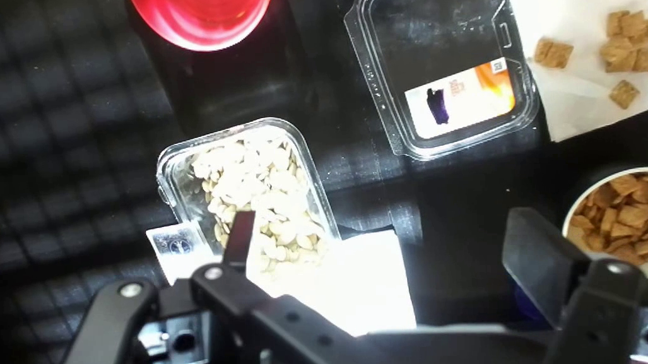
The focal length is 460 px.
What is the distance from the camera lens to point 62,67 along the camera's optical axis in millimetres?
450

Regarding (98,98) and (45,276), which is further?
(45,276)

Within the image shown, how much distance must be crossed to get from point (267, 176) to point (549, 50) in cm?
28.3

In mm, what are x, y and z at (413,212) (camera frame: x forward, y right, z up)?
(498, 94, -32)

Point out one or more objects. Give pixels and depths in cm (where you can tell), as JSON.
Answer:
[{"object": "white napkin", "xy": [371, 285], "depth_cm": 53.7}, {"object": "clear tub", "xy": [183, 185]}]

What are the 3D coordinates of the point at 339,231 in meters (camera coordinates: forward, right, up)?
(0.514, 0.017, -0.055)

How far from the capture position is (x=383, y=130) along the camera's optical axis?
1.508 feet

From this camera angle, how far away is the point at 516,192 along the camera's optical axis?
0.48 meters

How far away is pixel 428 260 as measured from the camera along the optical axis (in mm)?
524

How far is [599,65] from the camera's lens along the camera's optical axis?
0.41 m

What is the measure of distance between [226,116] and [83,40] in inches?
6.11

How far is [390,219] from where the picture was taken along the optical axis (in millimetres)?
503

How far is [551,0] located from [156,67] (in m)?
0.36

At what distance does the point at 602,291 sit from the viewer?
0.346 ft

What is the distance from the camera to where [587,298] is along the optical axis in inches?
4.00

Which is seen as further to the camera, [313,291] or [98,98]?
[313,291]

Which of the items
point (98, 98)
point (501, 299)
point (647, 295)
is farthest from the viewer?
point (501, 299)

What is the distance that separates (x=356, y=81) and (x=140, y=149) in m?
0.24
